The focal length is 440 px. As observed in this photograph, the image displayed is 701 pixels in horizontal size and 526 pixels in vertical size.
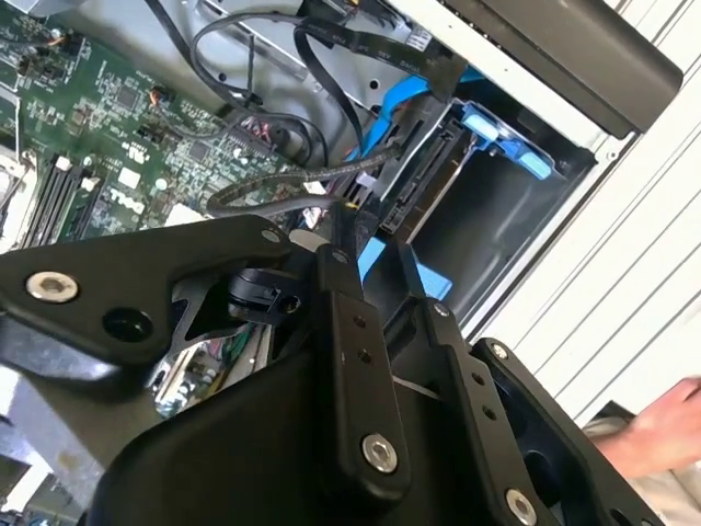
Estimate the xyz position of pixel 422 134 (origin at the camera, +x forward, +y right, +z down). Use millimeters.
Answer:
(202, 34, -59)

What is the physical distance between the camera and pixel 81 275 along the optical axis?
7.2 cm

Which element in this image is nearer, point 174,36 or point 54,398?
point 54,398

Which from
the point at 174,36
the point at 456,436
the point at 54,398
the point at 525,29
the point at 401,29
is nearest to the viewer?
the point at 54,398

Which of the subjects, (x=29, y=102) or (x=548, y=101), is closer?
(x=548, y=101)

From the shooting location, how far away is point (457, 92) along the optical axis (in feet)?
0.620

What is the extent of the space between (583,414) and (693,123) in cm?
29.8

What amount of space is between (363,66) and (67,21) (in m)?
0.221

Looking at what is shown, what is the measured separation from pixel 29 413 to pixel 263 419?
0.034 m

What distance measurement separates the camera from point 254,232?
0.114 meters

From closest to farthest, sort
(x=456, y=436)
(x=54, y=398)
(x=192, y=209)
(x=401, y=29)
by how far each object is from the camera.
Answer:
(x=54, y=398), (x=456, y=436), (x=401, y=29), (x=192, y=209)

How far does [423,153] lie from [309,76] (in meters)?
0.155

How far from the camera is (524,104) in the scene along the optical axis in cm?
17.8

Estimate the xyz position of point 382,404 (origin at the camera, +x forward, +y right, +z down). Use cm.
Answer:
(7.5, 0.6, 2.5)

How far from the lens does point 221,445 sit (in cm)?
6.3

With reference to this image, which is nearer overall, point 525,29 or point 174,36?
point 525,29

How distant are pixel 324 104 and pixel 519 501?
30.3cm

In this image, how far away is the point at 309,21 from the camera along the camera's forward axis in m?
0.194

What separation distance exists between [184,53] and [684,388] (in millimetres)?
687

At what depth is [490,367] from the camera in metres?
0.114

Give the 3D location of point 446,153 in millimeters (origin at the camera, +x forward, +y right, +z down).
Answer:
(203, 45, -50)

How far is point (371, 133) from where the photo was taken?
0.245 meters

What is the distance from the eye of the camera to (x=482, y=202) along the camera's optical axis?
0.893 ft
